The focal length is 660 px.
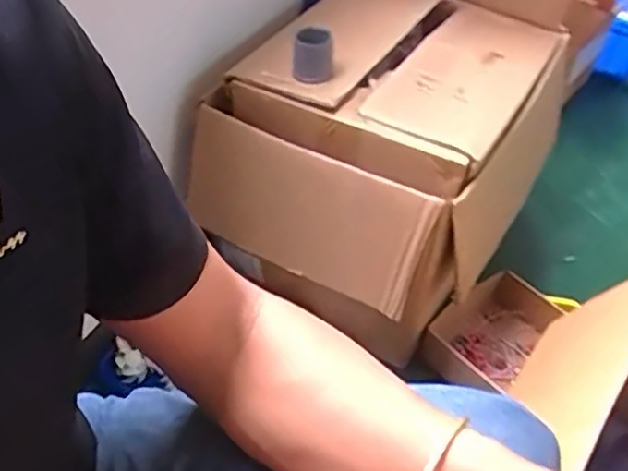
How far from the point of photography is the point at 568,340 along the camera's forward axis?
81.6 centimetres

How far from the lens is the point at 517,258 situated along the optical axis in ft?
4.29

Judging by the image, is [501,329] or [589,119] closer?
[501,329]

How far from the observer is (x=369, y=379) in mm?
397

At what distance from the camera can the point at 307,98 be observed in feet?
2.72

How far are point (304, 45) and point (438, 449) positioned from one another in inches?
23.04

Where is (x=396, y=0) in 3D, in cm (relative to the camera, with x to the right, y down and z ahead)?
(12.9, -36.7, 104.0)

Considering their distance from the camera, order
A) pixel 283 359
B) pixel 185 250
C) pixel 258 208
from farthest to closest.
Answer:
pixel 258 208 > pixel 283 359 > pixel 185 250

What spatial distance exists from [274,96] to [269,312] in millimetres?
492

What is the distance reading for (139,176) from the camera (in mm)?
312

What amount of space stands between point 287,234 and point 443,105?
259 millimetres

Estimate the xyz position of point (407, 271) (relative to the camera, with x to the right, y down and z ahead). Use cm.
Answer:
(11.3, 4.3, 80.7)

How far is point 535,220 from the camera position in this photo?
1263 mm

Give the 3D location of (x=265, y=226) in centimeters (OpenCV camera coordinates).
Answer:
(-6.2, -1.1, 83.9)

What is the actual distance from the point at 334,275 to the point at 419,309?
15.8 cm

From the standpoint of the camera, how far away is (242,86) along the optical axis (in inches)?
33.59

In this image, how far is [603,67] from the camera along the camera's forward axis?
5.274ft

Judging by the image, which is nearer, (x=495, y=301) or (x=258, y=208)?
(x=258, y=208)

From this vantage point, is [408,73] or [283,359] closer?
[283,359]

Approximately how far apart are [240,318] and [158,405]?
0.12 m

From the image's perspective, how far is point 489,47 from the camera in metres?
0.97

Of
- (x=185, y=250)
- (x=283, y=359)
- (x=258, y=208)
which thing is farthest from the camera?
(x=258, y=208)

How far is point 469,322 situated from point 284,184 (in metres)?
0.43
